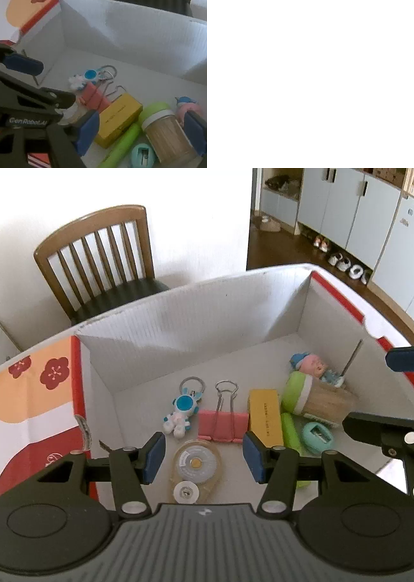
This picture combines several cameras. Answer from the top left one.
Depth of the jar at (167, 134) from the viewer?
A) 244 millimeters
B) 709 millimeters
C) 416 millimeters
D) 1210 millimeters
A
Depth of the spot at (164, 133) from the viewer?
A) 245 millimeters
B) 534 millimeters
A
Depth of the spot at (205, 75) from the viewer?
A) 1078 millimeters
B) 712 millimeters
C) 311 millimeters
D) 471 millimeters
C
Depth of the spot at (196, 107) from the viewer?
A) 270 millimeters
B) 425 millimeters
A
Depth of the spot at (32, 122) from the viewer?
A) 246 millimeters
B) 146 millimeters
B
